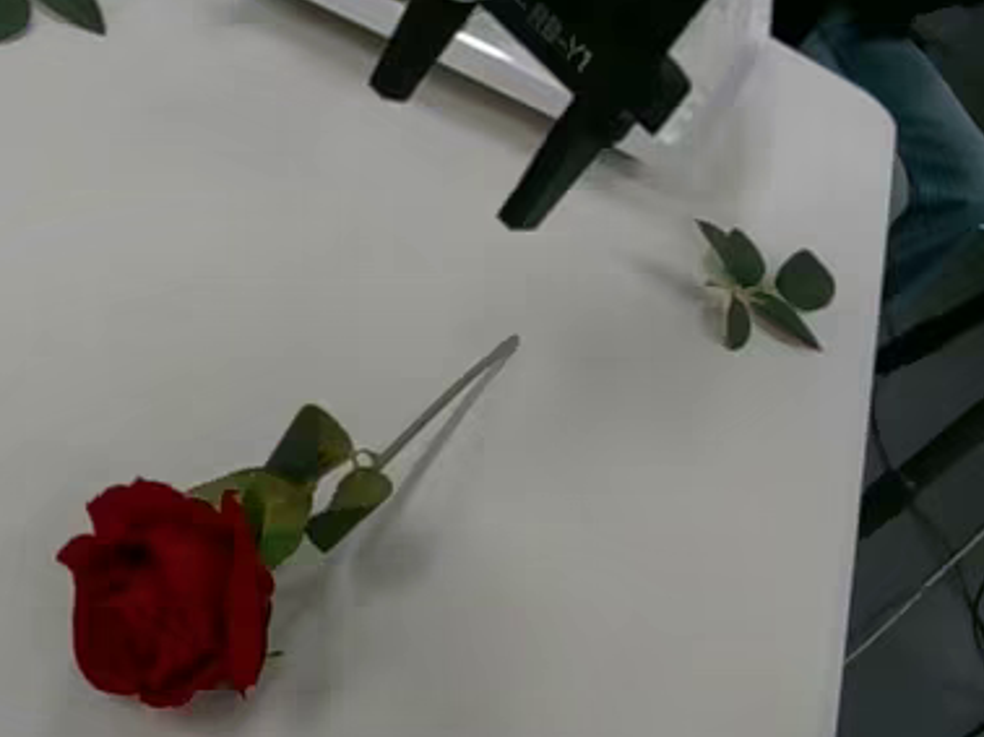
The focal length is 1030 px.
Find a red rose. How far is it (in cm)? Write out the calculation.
Position in the image: (160, 595)
Edge pixels: (149, 483), (189, 699)
Apparent span = sqrt((189 - 149)^2 + (699 - 483)^2) = 220 px
Real span: about 7.6 cm
Distance = focal length * real span / apparent span = 1030 * 7.6 / 220 = 35.6 cm
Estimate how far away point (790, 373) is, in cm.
67.0
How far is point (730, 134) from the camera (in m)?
0.842
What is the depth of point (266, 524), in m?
0.396
